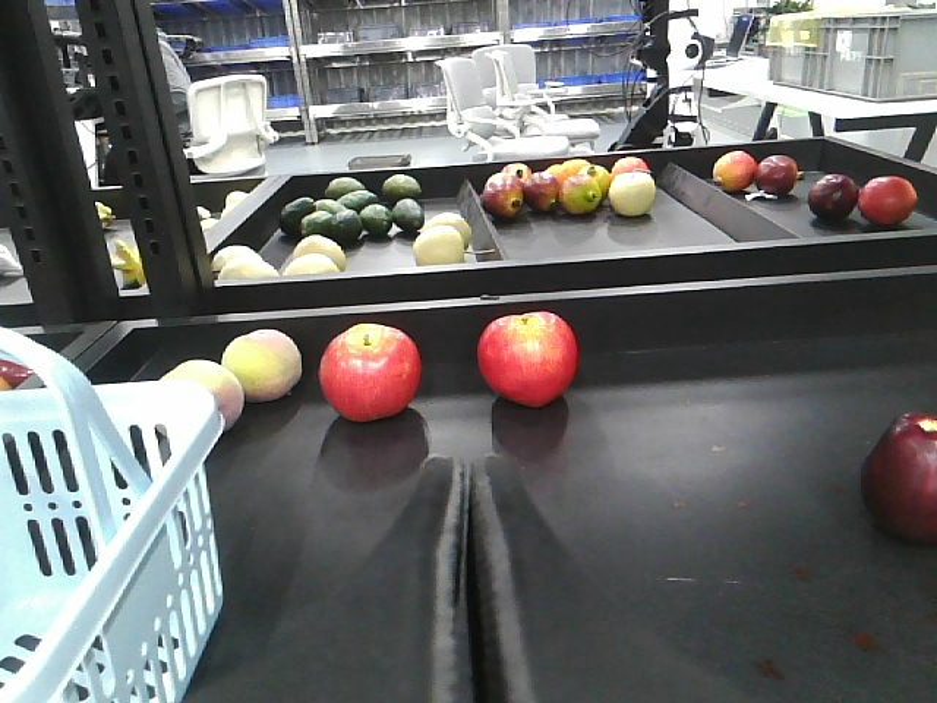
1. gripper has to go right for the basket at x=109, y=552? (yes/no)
no
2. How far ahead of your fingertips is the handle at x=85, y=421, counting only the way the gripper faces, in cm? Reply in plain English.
Only counting the approach direction, the handle at x=85, y=421 is forward of the fingertip plane by 17.4 centimetres.
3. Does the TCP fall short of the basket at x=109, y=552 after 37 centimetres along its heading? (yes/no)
no
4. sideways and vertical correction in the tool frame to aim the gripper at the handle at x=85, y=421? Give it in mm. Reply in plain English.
To line the gripper up with the handle at x=85, y=421 in its own frame, it should move 158 millimetres to the left and 75 millimetres down.
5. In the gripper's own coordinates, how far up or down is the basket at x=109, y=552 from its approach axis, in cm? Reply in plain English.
The up/down move of the end effector in its own frame that lines it up with the basket at x=109, y=552 is 13.1 centimetres down.
